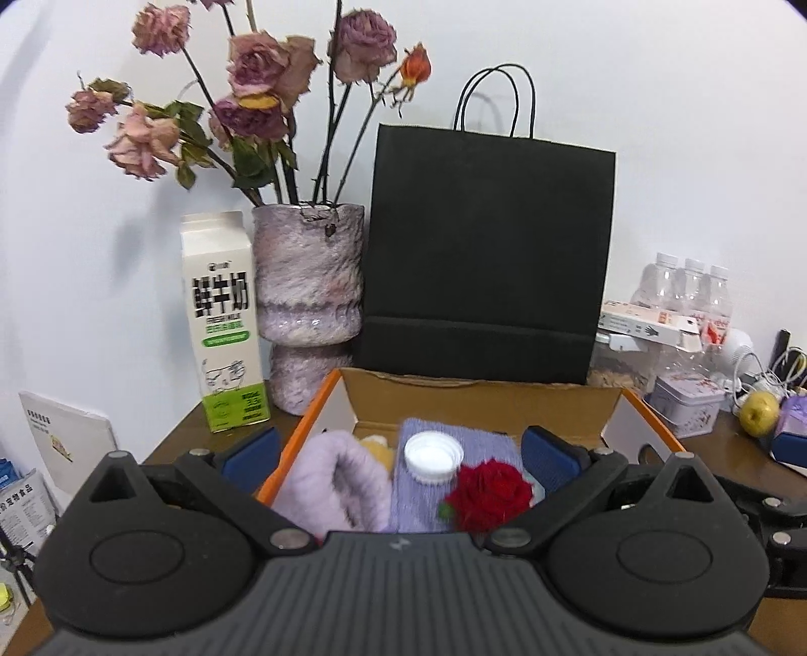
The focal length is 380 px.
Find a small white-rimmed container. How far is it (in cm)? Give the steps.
Position in the image: (433, 454)
Edge pixels: (404, 457), (462, 457)
Span in pixels = 462 - 404 = 58 px
Actual span ~ 4.0 cm
Distance = focal length * actual span / span in pixels = 380 * 4.0 / 58 = 26.2 cm
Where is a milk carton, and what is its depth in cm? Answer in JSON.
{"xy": [217, 249], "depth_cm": 33.0}
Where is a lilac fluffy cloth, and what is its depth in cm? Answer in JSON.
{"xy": [334, 486], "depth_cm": 22.4}
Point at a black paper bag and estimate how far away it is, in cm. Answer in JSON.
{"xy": [485, 260], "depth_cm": 36.5}
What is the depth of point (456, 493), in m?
0.219
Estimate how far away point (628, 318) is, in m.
0.375
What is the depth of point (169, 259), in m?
0.488
